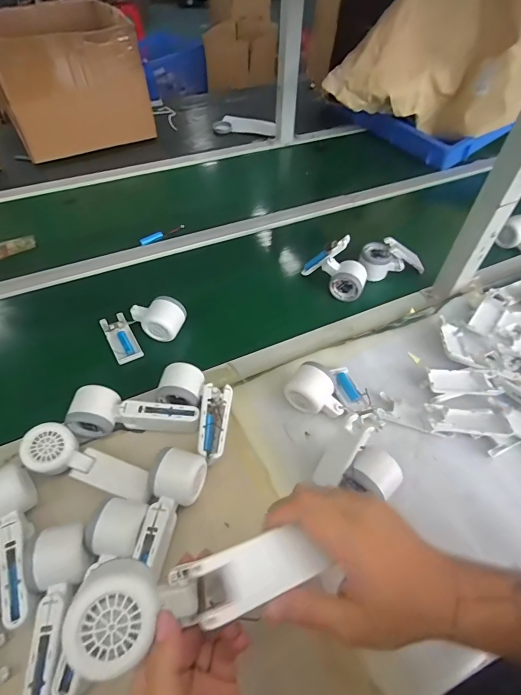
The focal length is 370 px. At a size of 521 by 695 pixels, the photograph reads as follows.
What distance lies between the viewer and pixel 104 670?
22.4 cm

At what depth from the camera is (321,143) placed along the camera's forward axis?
3.577 ft

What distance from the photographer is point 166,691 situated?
0.21 metres

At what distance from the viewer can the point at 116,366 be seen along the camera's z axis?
22.69 inches

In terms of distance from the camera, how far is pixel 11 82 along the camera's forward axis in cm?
82.8

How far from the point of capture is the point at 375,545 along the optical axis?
25.4 centimetres

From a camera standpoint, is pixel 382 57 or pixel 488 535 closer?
pixel 488 535

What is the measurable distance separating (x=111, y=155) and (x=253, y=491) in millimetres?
1023

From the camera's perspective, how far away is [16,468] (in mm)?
438

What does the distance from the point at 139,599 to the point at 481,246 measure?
655mm

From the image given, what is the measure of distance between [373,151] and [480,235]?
0.64 meters

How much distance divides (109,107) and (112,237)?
32.4cm

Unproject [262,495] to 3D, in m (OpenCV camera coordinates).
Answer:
(0.002, 0.184, 0.461)

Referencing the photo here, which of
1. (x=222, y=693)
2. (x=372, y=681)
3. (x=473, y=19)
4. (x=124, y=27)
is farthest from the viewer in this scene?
(x=124, y=27)

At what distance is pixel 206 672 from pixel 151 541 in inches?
5.81

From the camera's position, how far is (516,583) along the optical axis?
266 millimetres

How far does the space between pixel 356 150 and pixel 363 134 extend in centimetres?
4.4

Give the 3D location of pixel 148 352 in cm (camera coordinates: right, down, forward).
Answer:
(-18.0, 0.8, 59.5)

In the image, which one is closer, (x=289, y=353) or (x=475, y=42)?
(x=289, y=353)

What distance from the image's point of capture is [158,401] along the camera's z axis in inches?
20.03

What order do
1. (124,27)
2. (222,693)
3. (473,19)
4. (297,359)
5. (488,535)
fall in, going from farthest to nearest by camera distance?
1. (124,27)
2. (473,19)
3. (297,359)
4. (488,535)
5. (222,693)

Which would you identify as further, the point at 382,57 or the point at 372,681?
the point at 382,57

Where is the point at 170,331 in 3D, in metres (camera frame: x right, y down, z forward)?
(-0.143, -0.026, 0.590)
